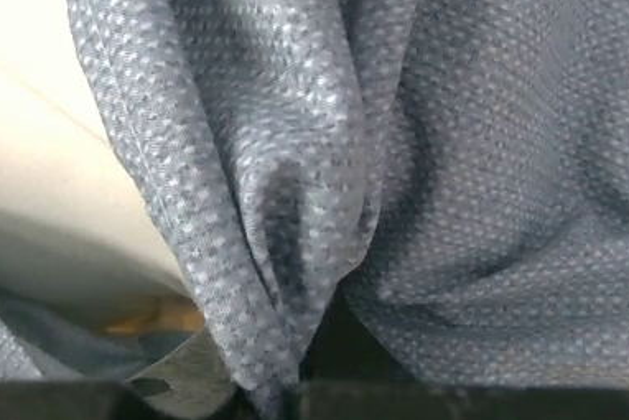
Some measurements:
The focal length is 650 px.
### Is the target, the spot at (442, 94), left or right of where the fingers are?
right

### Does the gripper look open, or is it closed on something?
Closed, pinching the bunched material

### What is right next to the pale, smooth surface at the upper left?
A folded piece of fabric

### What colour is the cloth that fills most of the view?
Grey with lighter specks

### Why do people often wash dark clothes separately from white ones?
So the dye doesn't stain the whites

